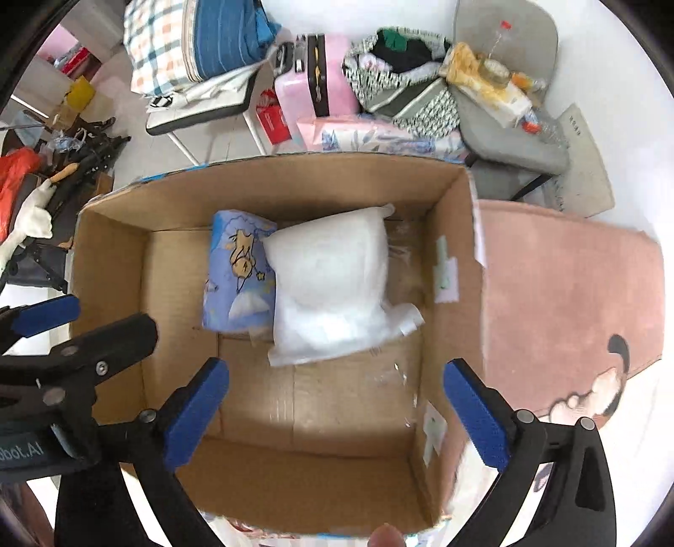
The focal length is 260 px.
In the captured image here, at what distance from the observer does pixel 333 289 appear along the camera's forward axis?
179 millimetres

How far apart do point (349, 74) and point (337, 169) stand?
57.7cm

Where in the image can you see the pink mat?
(565, 295)

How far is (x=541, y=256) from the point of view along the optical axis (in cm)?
22.9

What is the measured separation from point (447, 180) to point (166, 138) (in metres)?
1.62

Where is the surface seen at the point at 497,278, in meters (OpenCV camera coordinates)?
(0.169, -0.007, 0.233)

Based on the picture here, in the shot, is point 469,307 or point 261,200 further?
point 261,200

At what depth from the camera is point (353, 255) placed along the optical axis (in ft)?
0.58

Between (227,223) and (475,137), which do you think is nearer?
(227,223)

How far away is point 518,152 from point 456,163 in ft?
2.17

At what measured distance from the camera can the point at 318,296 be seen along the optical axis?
18.0cm

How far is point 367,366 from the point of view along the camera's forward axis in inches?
9.12

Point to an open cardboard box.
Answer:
(110, 269)

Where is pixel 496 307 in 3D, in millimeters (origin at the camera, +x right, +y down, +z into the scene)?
(168, 23, 231)

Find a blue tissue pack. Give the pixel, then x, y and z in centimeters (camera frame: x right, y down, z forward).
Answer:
(240, 274), at (-7.0, -0.8, 18.4)

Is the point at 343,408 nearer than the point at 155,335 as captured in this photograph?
No

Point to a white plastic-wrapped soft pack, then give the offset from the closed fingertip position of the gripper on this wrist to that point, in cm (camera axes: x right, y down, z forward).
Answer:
(329, 290), offset (-0.5, -3.2, 5.0)

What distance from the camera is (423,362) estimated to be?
22.3cm

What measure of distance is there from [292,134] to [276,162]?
77.5 cm

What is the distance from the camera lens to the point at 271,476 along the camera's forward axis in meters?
0.18

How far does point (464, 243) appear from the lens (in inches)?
5.74
